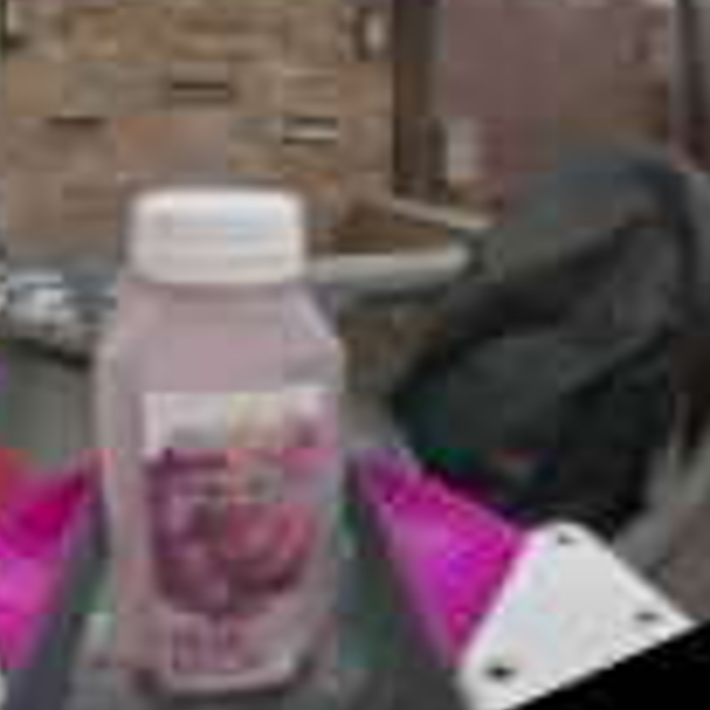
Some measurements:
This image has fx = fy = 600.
Q1. From the camera, how far is point (258, 148)?
A. 5.5 feet
B. 10.6 feet
A1. B.

Q2. Could you tell me how far apart point (485, 458) and point (499, 299) really are?
A. 0.5 feet
B. 0.9 feet
C. 1.6 feet
A2. A.

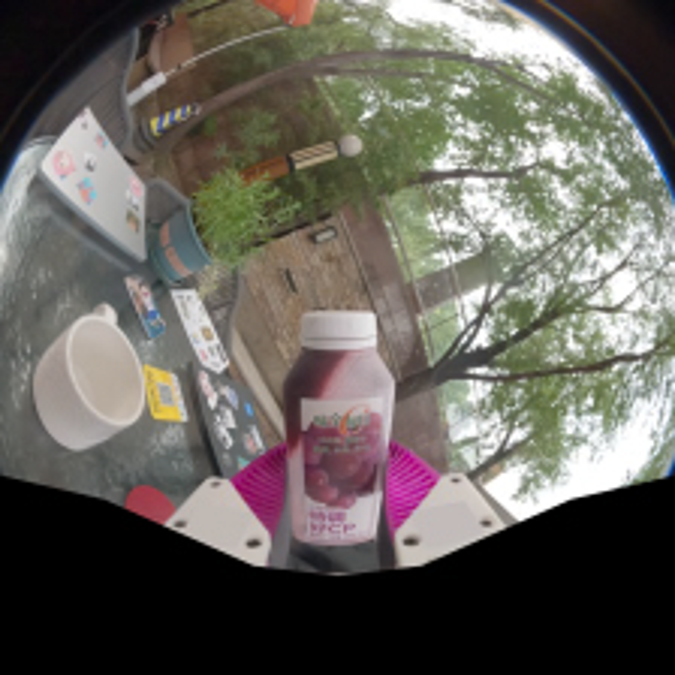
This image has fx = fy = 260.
Q3. From the camera, how far is the desk located at (167, 335)?
A. 2.7 feet
B. 0.6 feet
C. 1.3 feet
A3. C.

Q4. Could you tell me how far apart the desk located at (167, 335) and point (155, 236) really are?
A. 0.7 feet
B. 0.3 feet
A4. A.

